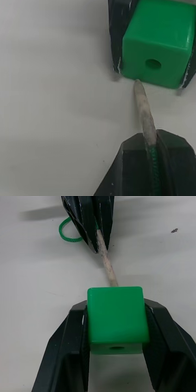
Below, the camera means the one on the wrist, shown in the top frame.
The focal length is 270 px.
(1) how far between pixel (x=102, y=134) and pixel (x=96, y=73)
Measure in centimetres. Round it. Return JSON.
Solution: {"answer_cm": 4}
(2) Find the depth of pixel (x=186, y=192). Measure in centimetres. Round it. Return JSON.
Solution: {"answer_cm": 6}
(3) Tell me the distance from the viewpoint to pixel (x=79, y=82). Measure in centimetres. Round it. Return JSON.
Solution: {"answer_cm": 14}
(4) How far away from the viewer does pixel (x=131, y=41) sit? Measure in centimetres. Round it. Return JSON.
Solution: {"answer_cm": 12}
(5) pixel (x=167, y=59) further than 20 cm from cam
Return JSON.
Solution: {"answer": false}
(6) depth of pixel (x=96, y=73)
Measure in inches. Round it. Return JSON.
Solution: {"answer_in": 6}
